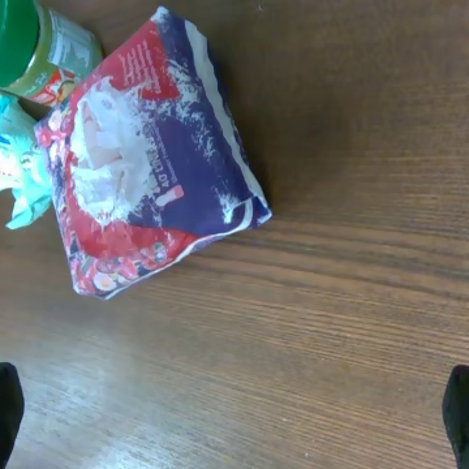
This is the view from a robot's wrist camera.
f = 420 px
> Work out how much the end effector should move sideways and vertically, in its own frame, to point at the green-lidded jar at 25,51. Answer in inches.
You'd move 5.3 inches left and 2.6 inches up.
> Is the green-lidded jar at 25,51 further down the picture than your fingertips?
No.
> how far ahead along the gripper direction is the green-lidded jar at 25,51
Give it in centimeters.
Roughly 22.5 centimeters ahead of the tips.
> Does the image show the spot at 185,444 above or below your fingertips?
The spot at 185,444 appears below the fingertips in the image.
